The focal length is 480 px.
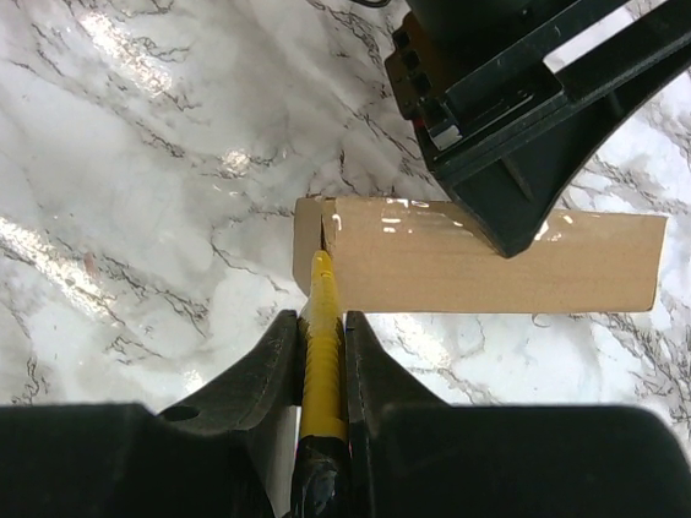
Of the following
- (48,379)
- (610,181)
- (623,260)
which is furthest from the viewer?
(610,181)

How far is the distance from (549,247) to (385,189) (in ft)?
0.375

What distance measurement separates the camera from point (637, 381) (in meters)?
0.369

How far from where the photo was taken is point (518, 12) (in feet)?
0.494

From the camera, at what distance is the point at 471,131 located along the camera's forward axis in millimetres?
164

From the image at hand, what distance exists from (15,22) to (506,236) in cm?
27.9

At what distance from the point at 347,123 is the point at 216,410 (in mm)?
254

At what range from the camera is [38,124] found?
262 millimetres

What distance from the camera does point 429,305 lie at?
0.225m

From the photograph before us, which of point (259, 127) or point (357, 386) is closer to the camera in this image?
point (357, 386)

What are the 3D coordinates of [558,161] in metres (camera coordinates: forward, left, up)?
(0.186, -0.082, 0.038)

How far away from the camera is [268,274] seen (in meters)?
0.297

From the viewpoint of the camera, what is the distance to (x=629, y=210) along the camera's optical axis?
0.358m

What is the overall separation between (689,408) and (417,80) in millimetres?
372

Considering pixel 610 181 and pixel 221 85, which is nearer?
pixel 221 85

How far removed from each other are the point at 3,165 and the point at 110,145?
2.23 inches

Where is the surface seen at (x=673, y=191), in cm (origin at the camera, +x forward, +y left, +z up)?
(36.7, -25.2, 5.2)

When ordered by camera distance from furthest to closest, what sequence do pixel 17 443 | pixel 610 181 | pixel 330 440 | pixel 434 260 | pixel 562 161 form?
pixel 610 181, pixel 434 260, pixel 562 161, pixel 330 440, pixel 17 443

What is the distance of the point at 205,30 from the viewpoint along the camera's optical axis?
0.918 feet

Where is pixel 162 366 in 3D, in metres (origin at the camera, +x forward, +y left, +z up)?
(0.285, 0.109, -0.064)

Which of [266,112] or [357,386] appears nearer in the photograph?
[357,386]

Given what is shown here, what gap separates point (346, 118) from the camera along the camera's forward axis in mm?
303

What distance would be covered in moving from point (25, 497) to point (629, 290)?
0.275m
